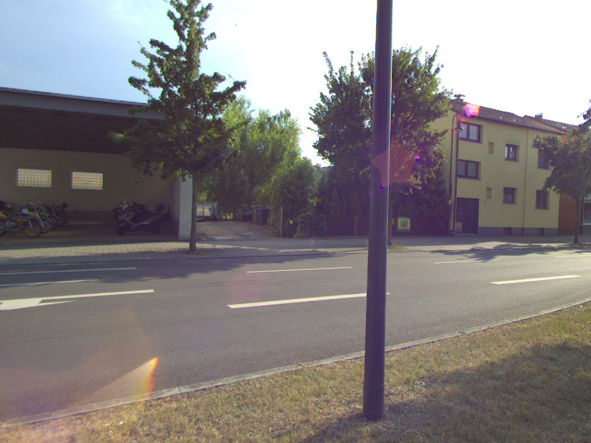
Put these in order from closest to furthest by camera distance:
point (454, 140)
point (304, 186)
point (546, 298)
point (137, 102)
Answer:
point (546, 298) → point (137, 102) → point (454, 140) → point (304, 186)

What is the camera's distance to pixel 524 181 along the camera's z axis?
27387 millimetres

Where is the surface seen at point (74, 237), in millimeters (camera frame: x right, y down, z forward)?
(-8168, 568, 16962)

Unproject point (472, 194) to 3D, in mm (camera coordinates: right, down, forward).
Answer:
(11015, -1610, 25400)

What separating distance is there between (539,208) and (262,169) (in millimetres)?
19498

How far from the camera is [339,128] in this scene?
16231 mm

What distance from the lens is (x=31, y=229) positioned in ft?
58.6

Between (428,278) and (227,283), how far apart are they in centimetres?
433

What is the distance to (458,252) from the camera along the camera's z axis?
15.1m

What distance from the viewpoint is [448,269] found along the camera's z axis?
34.8 feet

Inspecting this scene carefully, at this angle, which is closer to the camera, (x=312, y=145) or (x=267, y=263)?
(x=267, y=263)

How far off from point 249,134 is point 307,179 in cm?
633

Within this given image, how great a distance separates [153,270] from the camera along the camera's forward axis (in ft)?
33.5

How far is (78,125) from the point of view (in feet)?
78.4

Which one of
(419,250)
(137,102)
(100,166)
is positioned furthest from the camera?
(100,166)

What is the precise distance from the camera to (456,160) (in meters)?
25.0

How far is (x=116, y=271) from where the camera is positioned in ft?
32.7

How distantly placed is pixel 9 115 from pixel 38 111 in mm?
1027

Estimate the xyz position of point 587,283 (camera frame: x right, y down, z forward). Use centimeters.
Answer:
(624, 128, 848)

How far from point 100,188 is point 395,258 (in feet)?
92.3

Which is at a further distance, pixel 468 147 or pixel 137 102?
pixel 468 147

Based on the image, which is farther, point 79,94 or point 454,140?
point 454,140

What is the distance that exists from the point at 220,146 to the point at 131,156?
2.73 m
